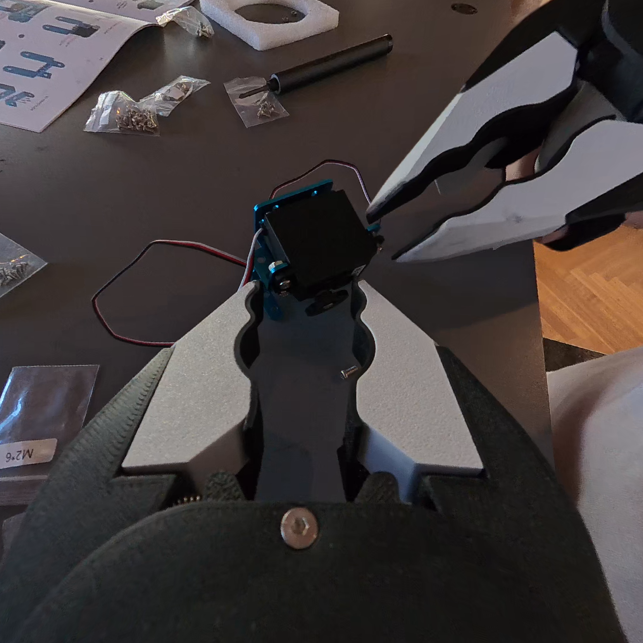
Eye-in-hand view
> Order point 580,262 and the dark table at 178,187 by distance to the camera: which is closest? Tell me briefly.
That would be the dark table at 178,187.
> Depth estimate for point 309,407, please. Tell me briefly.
I'd estimate 0.162 m.
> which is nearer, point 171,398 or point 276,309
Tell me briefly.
That's point 171,398.
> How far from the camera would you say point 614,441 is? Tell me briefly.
0.149 m, roughly.
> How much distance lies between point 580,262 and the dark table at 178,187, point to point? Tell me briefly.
Around 2.013 m.
